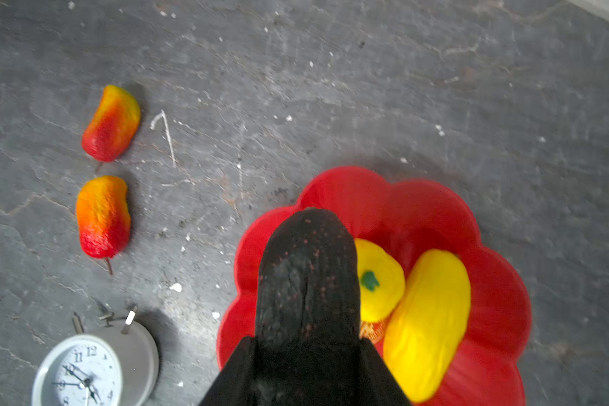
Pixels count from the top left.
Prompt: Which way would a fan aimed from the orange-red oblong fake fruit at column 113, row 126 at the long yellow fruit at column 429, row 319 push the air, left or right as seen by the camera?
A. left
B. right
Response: B. right

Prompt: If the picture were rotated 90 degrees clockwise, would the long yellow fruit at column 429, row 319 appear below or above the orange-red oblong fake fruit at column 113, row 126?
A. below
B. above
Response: A. below

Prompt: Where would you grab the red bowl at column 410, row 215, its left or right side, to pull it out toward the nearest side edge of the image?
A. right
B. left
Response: A. right

